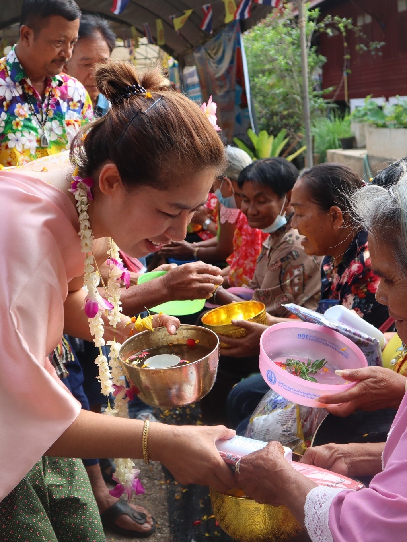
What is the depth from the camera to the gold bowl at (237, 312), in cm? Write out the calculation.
Edge pixels: (201, 323), (265, 307)
Actual size parallel to the image plane: about 35.3 cm
Apparent size = sqrt((265 - 201)^2 + (323 - 307)^2) = 66 px
Focal length: about 590 px
Distance from the camera = focal length * actual size / apparent size = 590 * 35.3 / 66 = 315.6 cm
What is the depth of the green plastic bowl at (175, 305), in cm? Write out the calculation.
Edge pixels: (140, 275), (193, 314)
Actual size parallel to the image plane: about 31.8 cm
Apparent size = sqrt((193 - 140)^2 + (314 - 275)^2) = 66 px
Distance from the camera = focal length * actual size / apparent size = 590 * 31.8 / 66 = 284.3 cm
